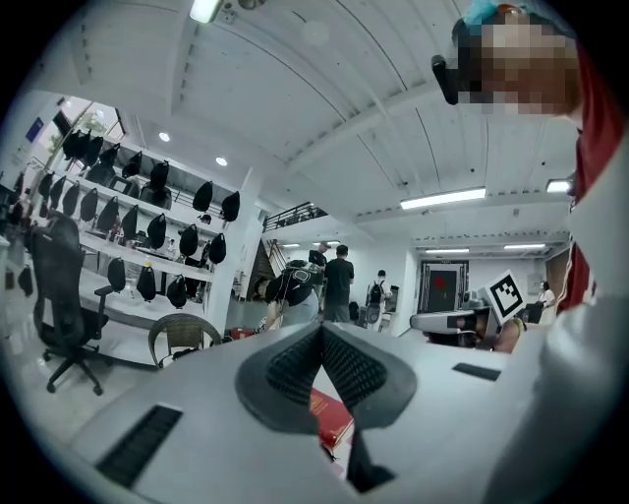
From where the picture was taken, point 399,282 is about 136.7 in away.
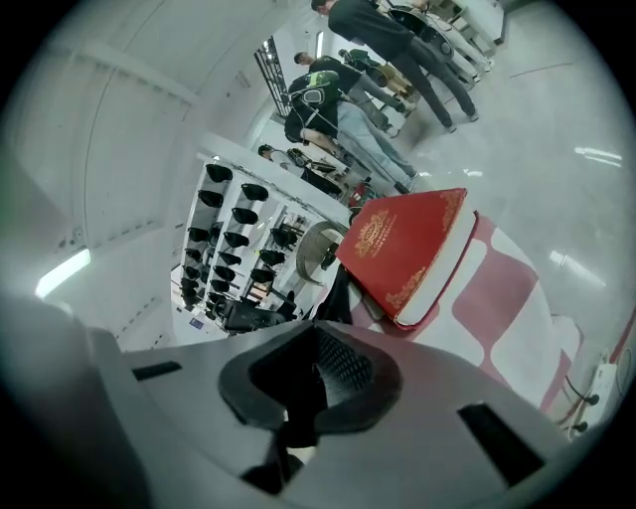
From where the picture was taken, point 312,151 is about 131.9 in away.
